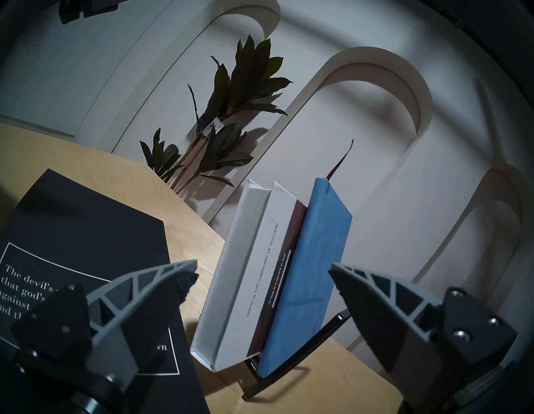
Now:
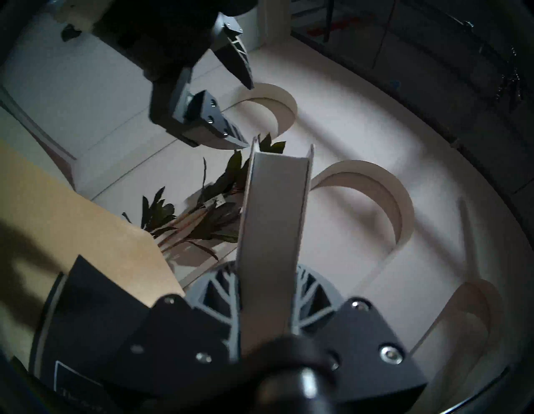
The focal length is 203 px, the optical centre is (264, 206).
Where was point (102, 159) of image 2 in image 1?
[97, 126]
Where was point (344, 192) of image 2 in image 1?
[352, 87]
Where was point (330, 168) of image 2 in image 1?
[330, 62]
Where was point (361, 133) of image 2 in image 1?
[357, 18]
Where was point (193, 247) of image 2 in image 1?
[206, 180]
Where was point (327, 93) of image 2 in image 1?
out of view
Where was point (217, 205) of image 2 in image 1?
[216, 131]
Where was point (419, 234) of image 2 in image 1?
[439, 120]
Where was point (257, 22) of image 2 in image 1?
out of view
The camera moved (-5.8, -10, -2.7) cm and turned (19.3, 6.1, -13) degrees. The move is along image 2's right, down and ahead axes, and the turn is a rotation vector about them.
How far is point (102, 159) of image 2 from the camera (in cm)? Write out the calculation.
In image 1: (97, 126)
Lens distortion: too large to triangulate
Depth by eye ≈ 178.8 cm
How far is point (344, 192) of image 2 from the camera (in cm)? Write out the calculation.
In image 1: (352, 87)
Lens distortion: too large to triangulate
Depth by eye ≈ 169.6 cm
